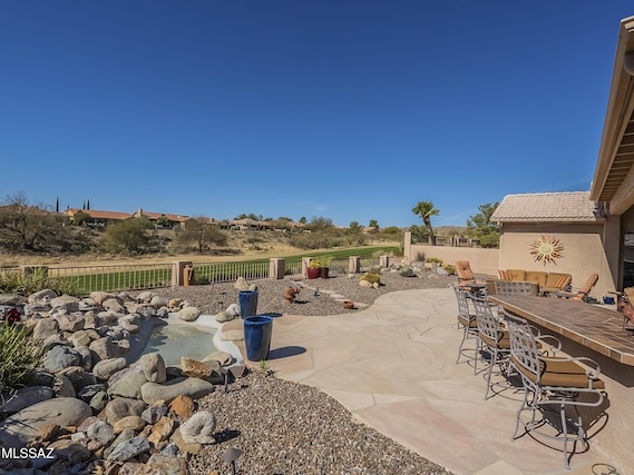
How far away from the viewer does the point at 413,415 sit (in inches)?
134

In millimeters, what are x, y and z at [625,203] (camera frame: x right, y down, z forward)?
(7545, -842, 7732)

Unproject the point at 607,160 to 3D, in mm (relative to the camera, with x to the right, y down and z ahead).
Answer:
(4613, -1218, 5014)

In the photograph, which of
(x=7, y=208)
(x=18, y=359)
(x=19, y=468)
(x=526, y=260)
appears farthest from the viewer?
(x=7, y=208)

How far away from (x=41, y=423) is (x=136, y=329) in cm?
386

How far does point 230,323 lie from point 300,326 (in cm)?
168

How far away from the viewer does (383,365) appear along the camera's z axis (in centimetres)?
484

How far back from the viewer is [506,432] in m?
3.16

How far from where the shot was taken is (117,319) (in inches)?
273

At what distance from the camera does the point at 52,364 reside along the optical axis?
420 centimetres

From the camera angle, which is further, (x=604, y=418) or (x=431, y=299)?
(x=431, y=299)

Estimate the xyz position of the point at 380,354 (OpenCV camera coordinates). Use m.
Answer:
(1.08, 1.99, 5.32)

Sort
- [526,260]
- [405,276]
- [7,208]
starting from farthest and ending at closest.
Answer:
[7,208]
[405,276]
[526,260]

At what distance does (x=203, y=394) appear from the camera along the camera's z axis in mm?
3858

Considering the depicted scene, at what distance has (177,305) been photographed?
875 cm

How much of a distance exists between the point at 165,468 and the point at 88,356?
3.18 meters

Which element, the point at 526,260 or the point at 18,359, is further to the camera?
the point at 526,260

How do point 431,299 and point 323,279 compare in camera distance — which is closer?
point 431,299

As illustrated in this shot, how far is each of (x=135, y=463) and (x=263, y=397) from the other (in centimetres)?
142

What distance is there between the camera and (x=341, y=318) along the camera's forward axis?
7.79 m

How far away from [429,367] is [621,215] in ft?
34.4

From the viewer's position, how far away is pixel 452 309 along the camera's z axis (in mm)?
8862

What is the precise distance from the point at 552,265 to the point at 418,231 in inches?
715
